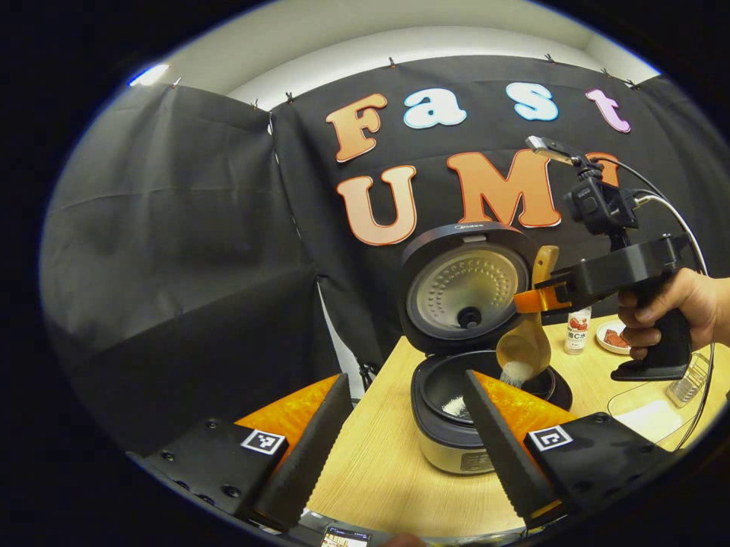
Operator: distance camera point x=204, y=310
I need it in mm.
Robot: 605 mm
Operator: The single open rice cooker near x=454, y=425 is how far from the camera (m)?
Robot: 0.236 m
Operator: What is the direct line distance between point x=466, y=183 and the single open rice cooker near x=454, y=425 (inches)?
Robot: 28.7 in
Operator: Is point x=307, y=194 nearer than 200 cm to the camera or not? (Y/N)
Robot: Y
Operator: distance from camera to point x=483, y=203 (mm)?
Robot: 668 mm
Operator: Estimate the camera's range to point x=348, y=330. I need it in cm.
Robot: 112.3 cm
